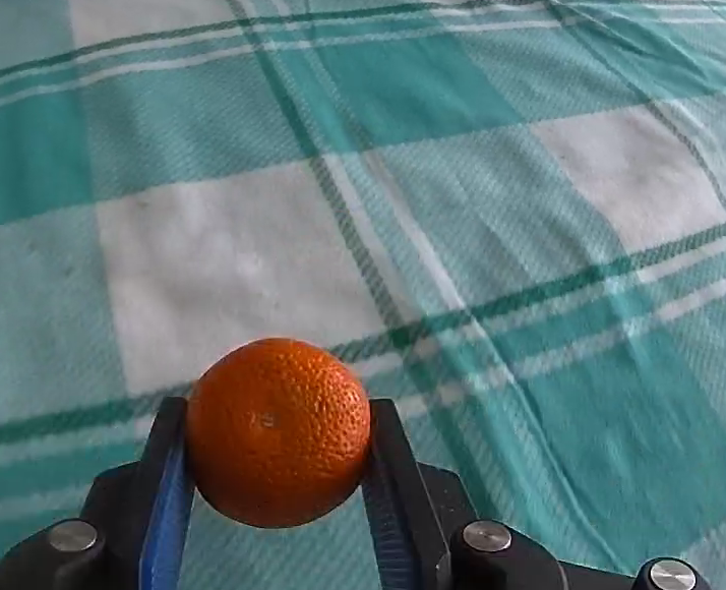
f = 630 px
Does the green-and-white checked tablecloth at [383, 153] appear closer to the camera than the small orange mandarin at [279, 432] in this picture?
No

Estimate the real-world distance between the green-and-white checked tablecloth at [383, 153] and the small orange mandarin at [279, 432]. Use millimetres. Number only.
154

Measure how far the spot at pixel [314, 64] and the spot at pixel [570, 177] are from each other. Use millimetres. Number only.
119

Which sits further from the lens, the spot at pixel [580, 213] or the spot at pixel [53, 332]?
spot at pixel [580, 213]

